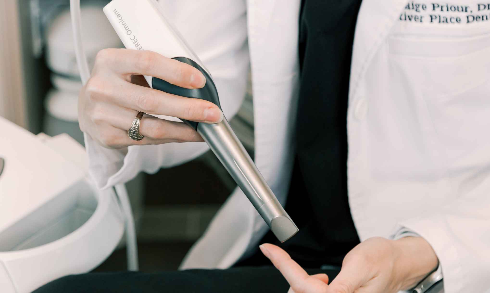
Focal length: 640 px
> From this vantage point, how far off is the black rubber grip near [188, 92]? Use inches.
About 16.9 inches from the camera.
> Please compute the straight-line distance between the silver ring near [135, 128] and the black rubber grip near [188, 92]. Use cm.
Roughly 5.3 centimeters in a straight line.
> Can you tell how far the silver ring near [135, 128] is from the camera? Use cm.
Roughly 45.6 centimeters from the viewpoint.
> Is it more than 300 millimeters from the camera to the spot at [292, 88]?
yes
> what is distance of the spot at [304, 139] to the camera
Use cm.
Its depth is about 56.4 centimeters.
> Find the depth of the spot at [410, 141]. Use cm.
Around 57.2 centimeters.
